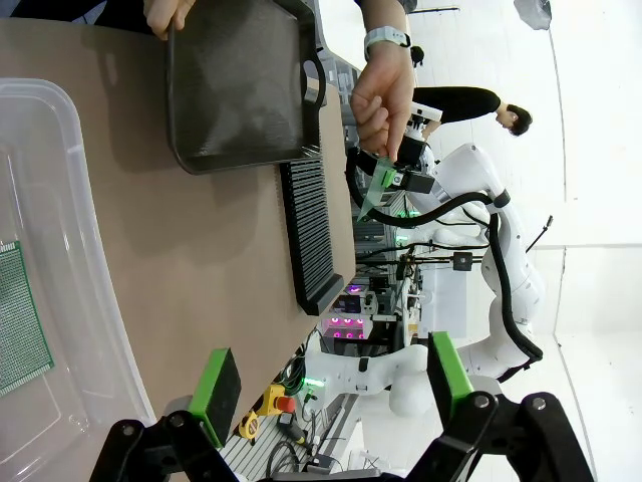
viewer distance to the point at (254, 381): 60.5 cm.
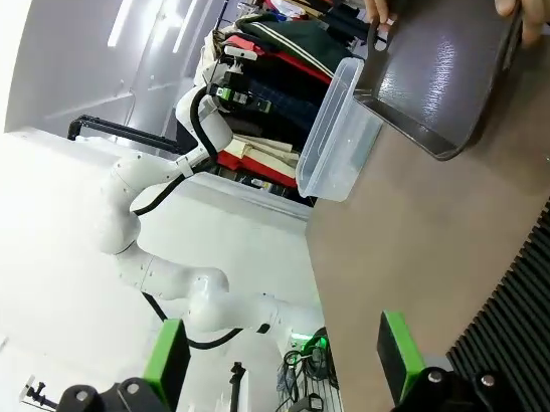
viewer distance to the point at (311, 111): 189.2 cm.
